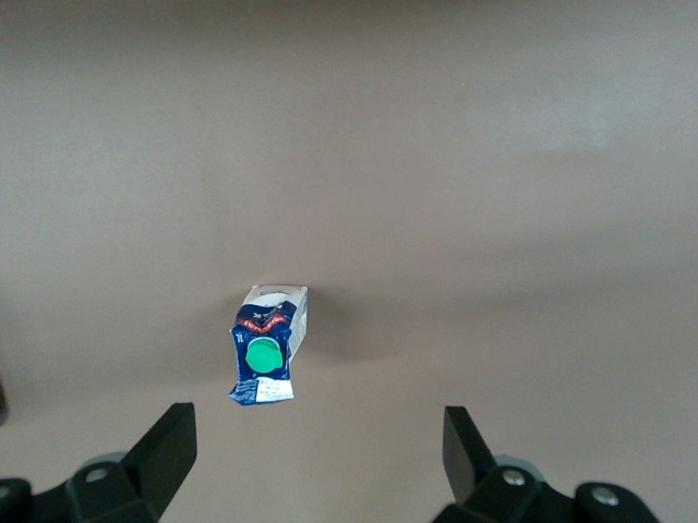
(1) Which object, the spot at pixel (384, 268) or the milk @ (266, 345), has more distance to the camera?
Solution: spot at pixel (384, 268)
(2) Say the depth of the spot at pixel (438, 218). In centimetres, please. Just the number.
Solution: 58.4
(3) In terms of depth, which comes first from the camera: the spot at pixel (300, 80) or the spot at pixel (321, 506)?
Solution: spot at pixel (300, 80)
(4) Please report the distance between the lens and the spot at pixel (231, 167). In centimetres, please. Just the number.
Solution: 56.0
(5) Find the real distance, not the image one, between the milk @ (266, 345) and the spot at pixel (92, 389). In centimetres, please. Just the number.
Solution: 37.0
